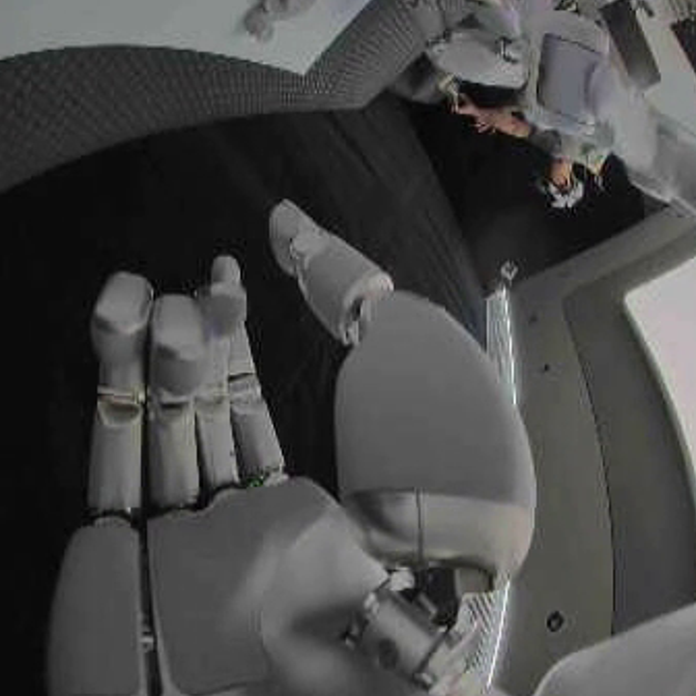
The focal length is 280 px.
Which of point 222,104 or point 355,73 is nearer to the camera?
point 222,104

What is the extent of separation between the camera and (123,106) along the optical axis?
0.438 ft

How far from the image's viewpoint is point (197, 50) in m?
0.147

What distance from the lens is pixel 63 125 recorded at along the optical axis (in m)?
0.095

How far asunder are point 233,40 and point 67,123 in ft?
0.489

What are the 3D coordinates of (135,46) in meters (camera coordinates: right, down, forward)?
(-0.130, -0.160, 0.101)

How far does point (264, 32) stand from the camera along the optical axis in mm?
160

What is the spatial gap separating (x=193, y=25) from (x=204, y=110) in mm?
117

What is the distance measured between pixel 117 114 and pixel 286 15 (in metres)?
0.157

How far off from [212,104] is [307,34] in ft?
0.417

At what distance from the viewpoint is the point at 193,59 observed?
153mm

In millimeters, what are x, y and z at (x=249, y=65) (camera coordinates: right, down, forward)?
(-91, -236, 216)

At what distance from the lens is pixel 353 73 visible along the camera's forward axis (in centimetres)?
43.2

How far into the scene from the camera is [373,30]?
319 mm

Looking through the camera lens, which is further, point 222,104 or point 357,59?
point 357,59

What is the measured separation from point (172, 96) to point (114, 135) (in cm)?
6.0

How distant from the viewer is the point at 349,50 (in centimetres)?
33.6

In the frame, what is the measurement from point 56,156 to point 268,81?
25.6cm

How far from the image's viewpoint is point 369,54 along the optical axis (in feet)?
1.311

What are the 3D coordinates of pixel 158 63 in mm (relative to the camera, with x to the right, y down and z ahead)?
(-132, -172, 129)
